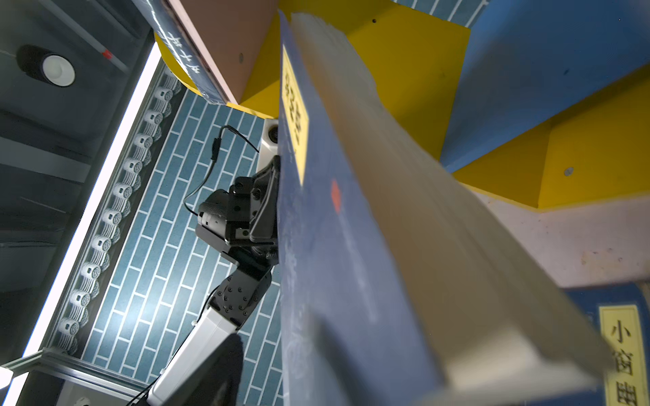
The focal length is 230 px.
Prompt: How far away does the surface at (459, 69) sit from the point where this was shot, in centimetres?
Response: 30.3

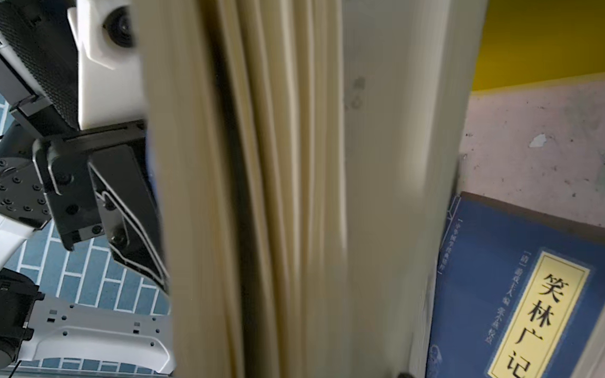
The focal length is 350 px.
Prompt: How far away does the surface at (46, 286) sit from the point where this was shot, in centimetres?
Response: 66.8

